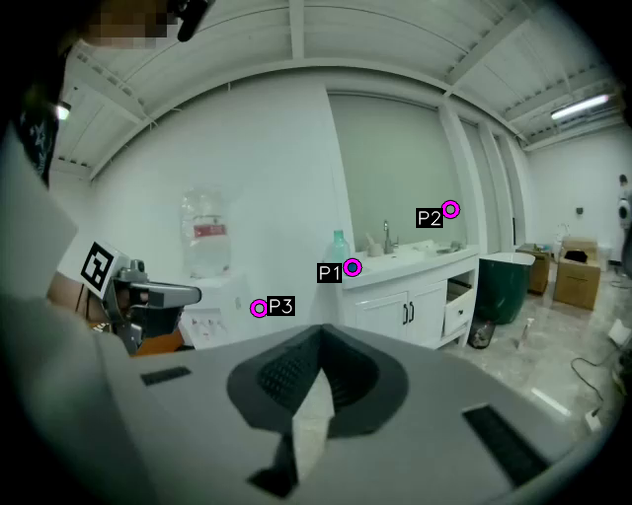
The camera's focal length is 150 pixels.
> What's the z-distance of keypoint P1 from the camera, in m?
0.68
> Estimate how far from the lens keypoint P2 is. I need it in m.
1.42
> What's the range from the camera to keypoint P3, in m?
1.14
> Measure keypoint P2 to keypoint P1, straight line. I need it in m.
1.69
